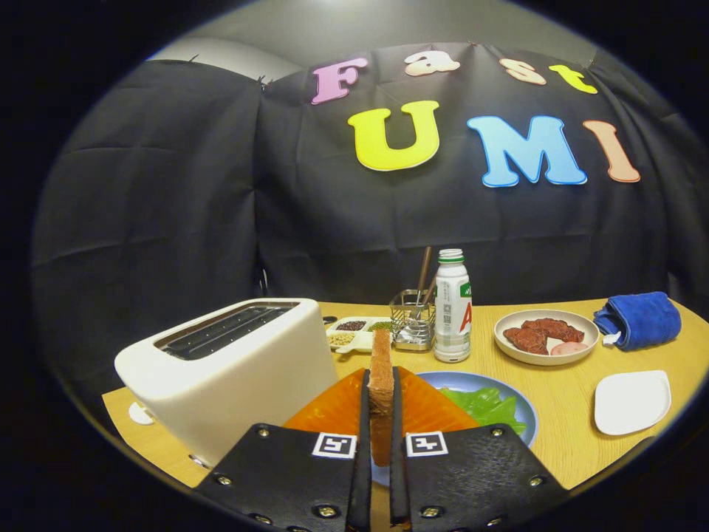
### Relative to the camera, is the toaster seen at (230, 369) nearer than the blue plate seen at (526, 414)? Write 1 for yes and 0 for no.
1

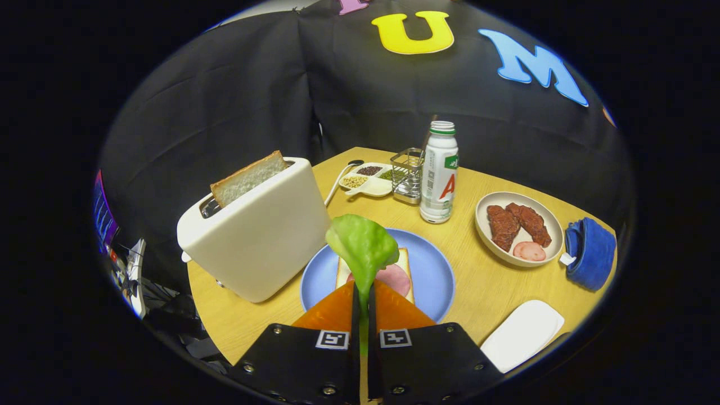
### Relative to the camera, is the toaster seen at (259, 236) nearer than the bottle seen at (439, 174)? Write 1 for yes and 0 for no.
1

